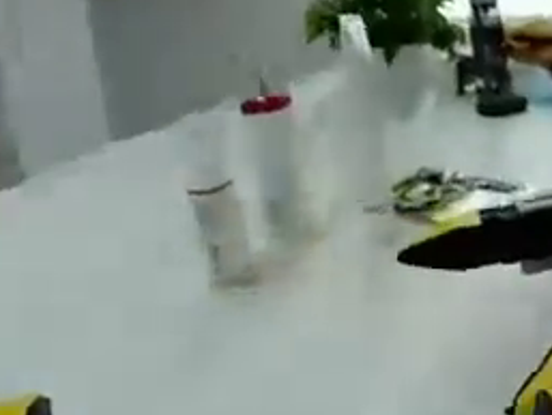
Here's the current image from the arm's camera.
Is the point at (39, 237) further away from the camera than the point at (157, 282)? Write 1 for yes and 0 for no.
1
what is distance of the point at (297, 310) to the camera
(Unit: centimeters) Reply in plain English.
It's 31.0 cm away.
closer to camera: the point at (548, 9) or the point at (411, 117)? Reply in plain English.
The point at (411, 117) sits closer.
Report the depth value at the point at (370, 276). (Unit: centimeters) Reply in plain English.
Roughly 33.4 cm.
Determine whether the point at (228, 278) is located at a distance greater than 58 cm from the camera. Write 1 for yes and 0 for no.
0
